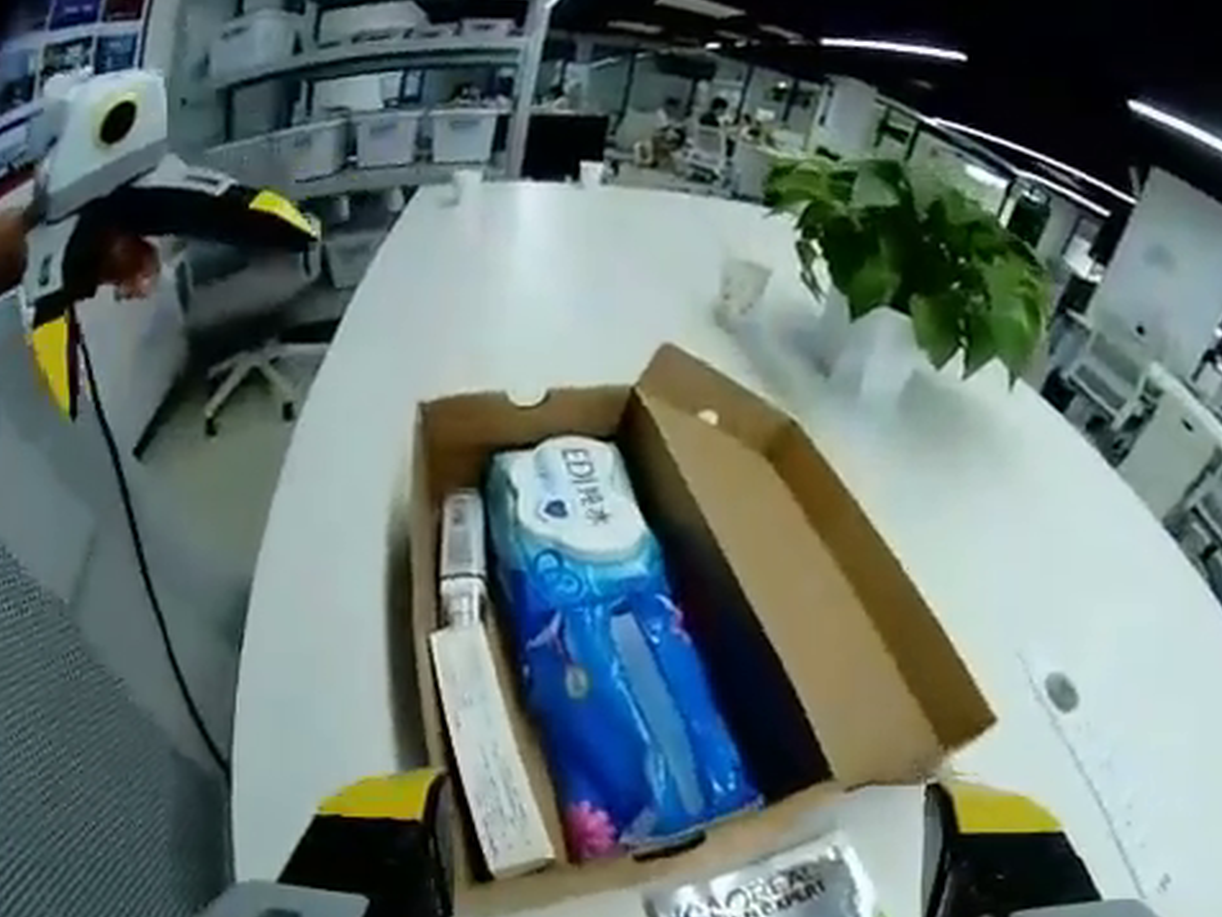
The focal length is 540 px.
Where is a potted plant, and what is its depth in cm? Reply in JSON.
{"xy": [907, 245], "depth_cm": 48.8}
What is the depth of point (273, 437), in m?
1.383
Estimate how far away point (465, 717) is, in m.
0.208
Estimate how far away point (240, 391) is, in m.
1.496
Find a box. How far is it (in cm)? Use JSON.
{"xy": [845, 692], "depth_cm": 26.5}
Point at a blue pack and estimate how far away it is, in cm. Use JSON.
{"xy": [645, 764], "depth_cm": 21.7}
